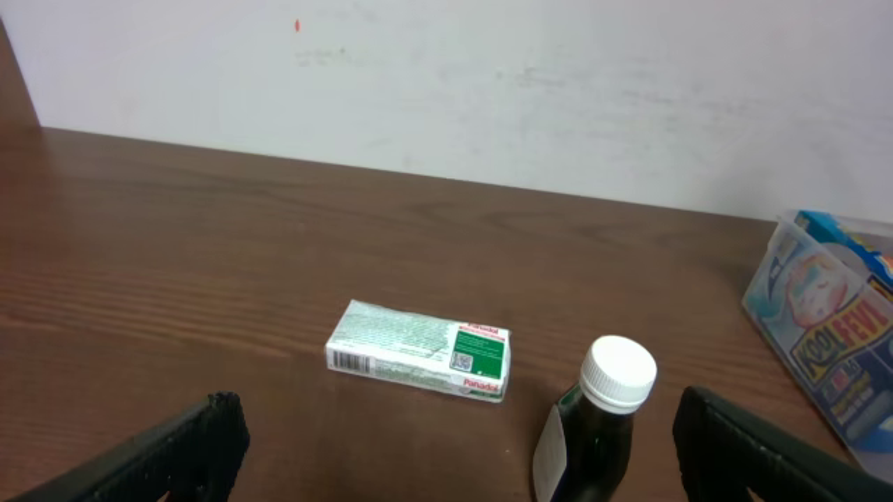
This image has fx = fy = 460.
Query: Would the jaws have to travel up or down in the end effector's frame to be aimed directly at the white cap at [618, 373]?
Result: It's down in the gripper's frame.
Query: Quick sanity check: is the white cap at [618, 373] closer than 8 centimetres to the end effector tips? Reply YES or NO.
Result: NO
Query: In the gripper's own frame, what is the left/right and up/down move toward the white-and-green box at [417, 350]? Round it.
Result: You'd move 2 centimetres left and 12 centimetres down.
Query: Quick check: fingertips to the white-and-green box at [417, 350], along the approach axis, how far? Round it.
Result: 17 centimetres.
